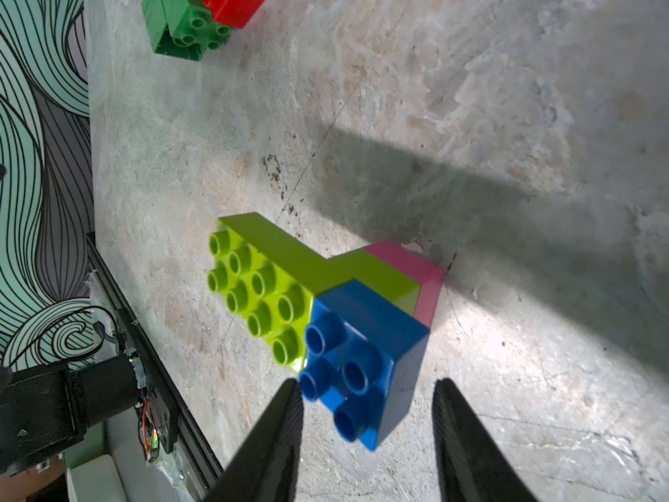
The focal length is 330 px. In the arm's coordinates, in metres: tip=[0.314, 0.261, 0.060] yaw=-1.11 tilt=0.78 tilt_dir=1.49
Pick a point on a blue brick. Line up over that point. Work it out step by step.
Blue brick: at (365, 341)
Where the gripper would land: (361, 397)
Error right in the image ~ 0.006 m
Error up in the image ~ 0.019 m
Image right, in the arm's axes = (cos(yaw), sin(yaw)) = (cos(-1.11), sin(-1.11)) = (0.445, -0.896)
Image up, in the arm's axes = (-sin(yaw), cos(yaw)) = (0.896, 0.445)
Move = error right * image right + error up * image up = 0.006 * (0.445, -0.896) + 0.019 * (0.896, 0.445) = (0.020, 0.003) m
Target = tip + move = (0.314, 0.261) + (0.020, 0.003) = (0.334, 0.264) m
Distance to move = sqrt(0.020**2 + 0.003**2) = 0.02022 m
Lined up already (within 0.02 m)? 0.02022 >= 0.02, so no
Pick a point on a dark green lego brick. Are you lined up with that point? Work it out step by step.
Dark green lego brick: at (194, 28)
Where the gripper would land: (361, 397)
Error right in the image ~ -0.161 m
Error up in the image ~ 0.143 m
Image right, in the arm's axes = (cos(yaw), sin(yaw)) = (cos(-1.11), sin(-1.11)) = (0.445, -0.896)
Image up, in the arm's axes = (-sin(yaw), cos(yaw)) = (0.896, 0.445)
Move = error right * image right + error up * image up = -0.161 * (0.445, -0.896) + 0.143 * (0.896, 0.445) = (0.056, 0.208) m
Target = tip + move = (0.314, 0.261) + (0.056, 0.208) = (0.370, 0.469) m
Distance to move = sqrt(0.056**2 + 0.208**2) = 0.215 m
Lined up (within 0.02 m)? 0.215 >= 0.02, so no
